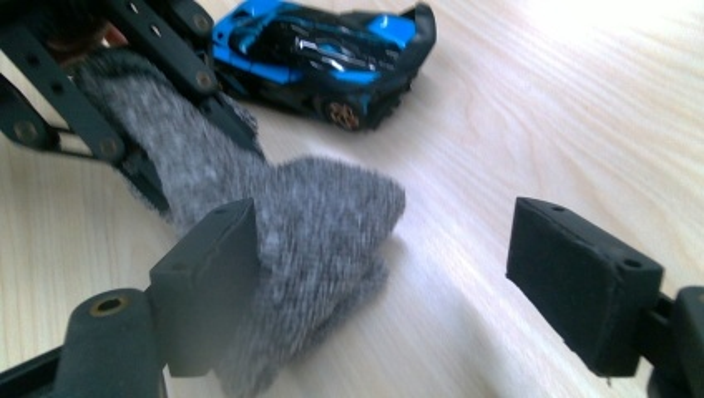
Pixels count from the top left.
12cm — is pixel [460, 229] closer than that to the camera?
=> no
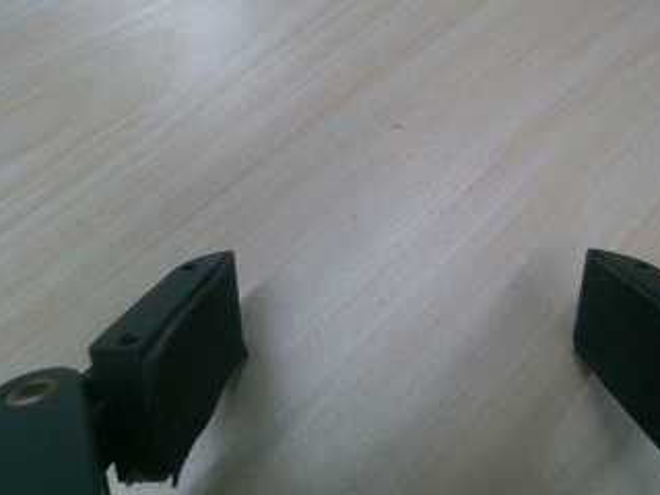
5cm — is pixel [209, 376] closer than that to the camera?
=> no
